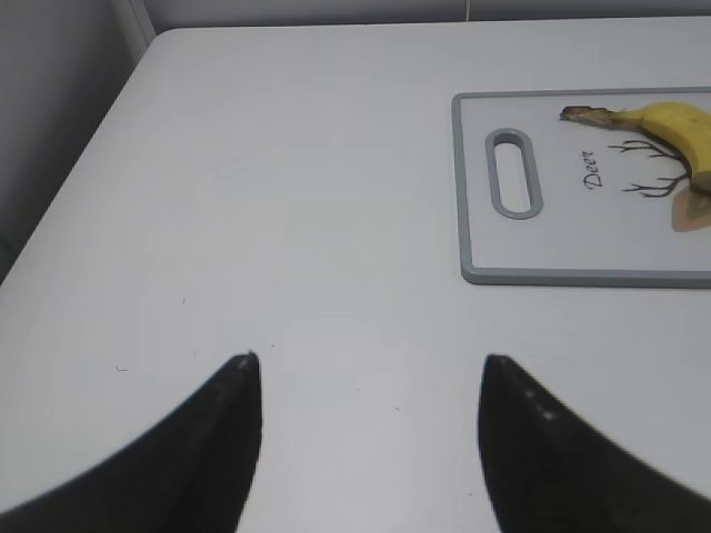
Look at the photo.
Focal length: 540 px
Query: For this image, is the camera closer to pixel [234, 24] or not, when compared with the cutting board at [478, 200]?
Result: no
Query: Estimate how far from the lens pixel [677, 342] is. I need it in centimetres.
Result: about 36.6 cm
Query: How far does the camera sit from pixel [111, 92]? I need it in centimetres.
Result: about 68.4 cm
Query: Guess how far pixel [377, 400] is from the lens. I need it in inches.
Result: about 14.2 in
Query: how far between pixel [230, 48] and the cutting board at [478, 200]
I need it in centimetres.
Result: about 38.7 cm
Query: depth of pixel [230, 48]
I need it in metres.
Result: about 0.669 m
